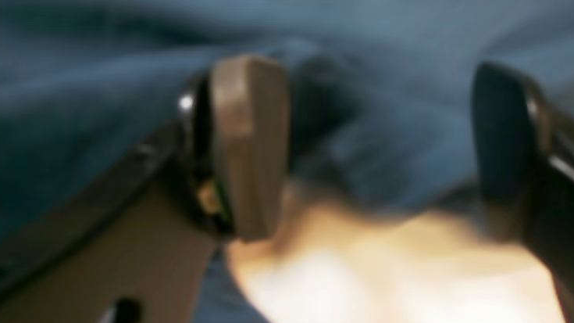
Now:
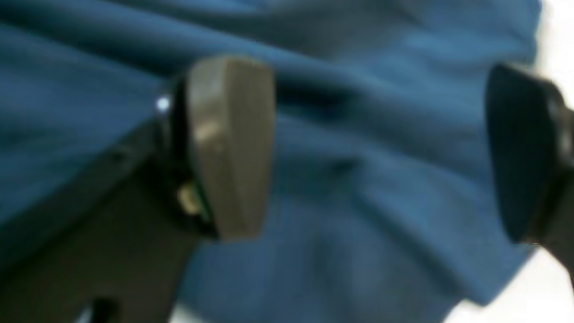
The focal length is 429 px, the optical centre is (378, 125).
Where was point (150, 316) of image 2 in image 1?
on the gripper
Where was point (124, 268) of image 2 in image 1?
on the gripper
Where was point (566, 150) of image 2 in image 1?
on the gripper
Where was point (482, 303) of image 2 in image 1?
out of view
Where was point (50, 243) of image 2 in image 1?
on the gripper
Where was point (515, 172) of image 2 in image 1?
on the gripper
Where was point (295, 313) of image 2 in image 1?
out of view
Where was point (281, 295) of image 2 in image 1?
out of view
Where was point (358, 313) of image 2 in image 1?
out of view
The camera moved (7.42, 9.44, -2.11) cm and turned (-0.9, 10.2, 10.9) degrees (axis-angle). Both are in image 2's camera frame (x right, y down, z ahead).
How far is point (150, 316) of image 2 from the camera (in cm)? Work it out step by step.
In image 1: it moves with the camera, so can't triangulate
Depth ≈ 7.5 cm
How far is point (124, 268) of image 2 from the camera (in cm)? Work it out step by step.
In image 1: it moves with the camera, so can't triangulate
Depth ≈ 6.9 cm
